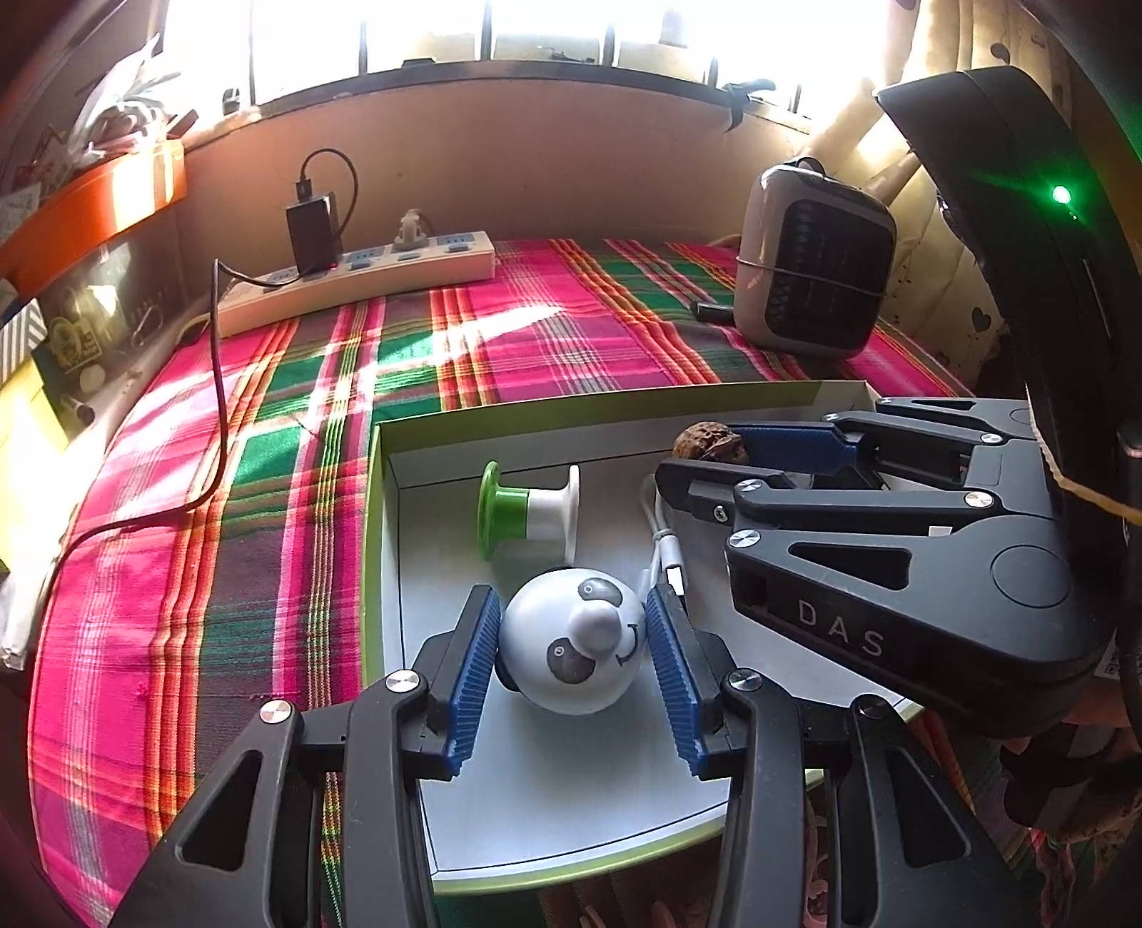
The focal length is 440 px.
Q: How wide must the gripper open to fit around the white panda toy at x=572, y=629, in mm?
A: Roughly 40mm
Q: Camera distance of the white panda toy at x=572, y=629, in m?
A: Roughly 0.107m
